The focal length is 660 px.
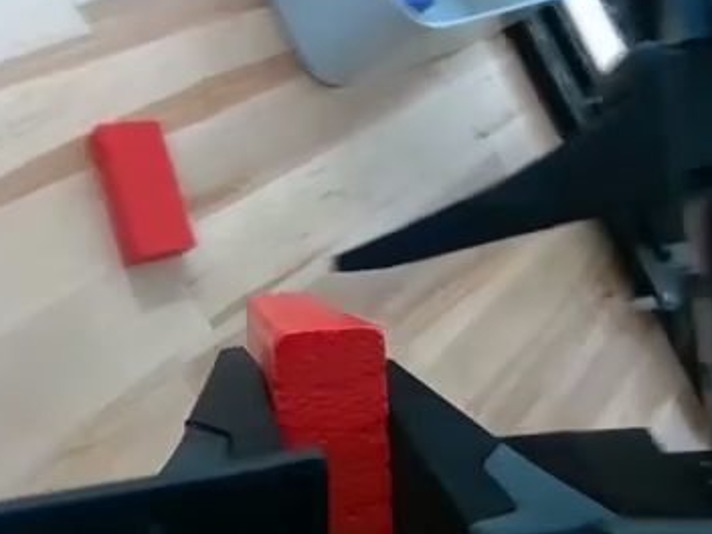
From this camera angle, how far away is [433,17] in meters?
0.45

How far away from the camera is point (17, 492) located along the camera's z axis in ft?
0.75

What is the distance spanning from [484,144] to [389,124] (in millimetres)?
89

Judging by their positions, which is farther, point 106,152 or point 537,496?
point 106,152

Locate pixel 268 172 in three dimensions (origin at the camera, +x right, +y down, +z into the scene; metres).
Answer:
(-0.046, -0.048, 0.337)

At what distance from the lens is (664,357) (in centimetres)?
54.5

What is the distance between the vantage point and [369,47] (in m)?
0.35

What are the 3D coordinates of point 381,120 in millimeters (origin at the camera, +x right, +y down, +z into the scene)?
(15, -89, 402)

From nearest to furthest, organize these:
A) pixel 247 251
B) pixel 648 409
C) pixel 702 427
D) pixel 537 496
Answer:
pixel 537 496, pixel 247 251, pixel 648 409, pixel 702 427

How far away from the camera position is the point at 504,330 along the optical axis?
1.398 feet

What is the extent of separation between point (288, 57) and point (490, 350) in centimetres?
21.3

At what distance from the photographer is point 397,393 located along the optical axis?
3.49 inches

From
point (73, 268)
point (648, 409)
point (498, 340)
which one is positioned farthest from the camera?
point (648, 409)

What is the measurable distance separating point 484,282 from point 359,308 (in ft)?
0.35

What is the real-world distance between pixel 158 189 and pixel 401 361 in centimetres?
16.2

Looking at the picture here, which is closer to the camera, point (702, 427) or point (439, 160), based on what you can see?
point (439, 160)

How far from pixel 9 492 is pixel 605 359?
0.41 m

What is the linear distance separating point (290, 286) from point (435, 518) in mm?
264

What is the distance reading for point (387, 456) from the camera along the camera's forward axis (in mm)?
85

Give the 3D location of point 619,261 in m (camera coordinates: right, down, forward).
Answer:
(0.210, -0.004, 0.537)

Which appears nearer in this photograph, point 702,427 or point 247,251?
point 247,251

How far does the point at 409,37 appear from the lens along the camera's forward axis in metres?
0.33

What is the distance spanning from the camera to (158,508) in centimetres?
4.1
